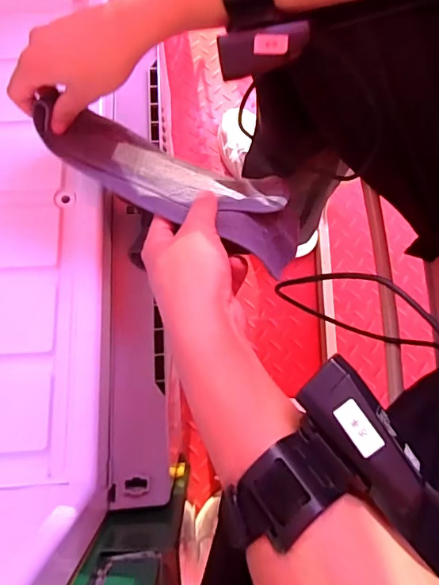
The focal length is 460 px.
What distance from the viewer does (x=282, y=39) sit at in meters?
0.297

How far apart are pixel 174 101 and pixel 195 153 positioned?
12.6 cm

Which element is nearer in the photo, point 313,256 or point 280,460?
point 280,460

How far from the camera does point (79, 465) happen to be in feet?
1.442

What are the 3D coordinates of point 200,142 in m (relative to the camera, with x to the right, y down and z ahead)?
(-0.039, -0.301, 0.853)

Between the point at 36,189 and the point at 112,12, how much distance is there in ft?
0.744

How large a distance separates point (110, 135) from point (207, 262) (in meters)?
0.195

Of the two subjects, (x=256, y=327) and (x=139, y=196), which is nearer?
(x=139, y=196)

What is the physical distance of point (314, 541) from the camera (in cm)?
23.7

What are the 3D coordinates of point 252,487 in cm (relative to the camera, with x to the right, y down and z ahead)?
(1.5, 8.9, 25.2)

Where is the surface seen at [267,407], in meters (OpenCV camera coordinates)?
(0.025, 0.057, 0.272)

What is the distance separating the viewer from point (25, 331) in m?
0.453

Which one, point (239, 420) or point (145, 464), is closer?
point (239, 420)

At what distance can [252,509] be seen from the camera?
0.251 metres

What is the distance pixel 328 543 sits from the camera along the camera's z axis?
0.776 feet

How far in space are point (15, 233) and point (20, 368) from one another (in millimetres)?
130

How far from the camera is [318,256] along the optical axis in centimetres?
81.8

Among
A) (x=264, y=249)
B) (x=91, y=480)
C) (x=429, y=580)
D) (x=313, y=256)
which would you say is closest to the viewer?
(x=429, y=580)

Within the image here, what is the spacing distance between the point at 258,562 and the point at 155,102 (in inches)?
18.49

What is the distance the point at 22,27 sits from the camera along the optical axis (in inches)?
18.54

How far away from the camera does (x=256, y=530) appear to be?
251mm

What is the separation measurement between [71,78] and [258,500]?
1.002 ft

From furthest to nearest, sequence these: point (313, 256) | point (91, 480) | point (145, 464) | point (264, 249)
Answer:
point (313, 256) → point (145, 464) → point (91, 480) → point (264, 249)
